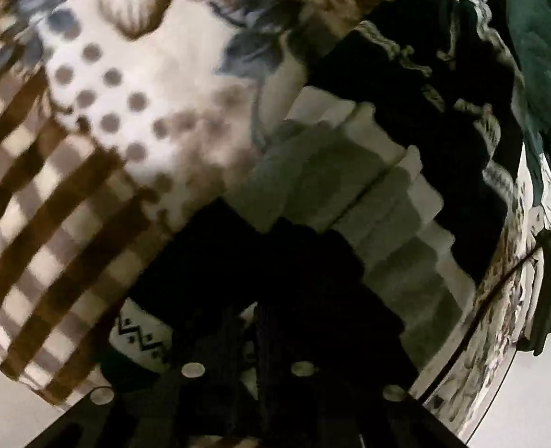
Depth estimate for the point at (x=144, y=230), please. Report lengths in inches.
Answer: 5.7 inches
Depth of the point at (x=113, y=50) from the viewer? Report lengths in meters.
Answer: 0.128 meters
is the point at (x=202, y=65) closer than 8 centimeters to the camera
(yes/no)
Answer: no
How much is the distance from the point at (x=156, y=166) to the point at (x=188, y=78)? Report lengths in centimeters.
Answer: 5.6 centimeters
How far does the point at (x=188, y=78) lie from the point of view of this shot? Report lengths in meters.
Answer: 0.151 meters
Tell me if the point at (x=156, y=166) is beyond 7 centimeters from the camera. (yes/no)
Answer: yes
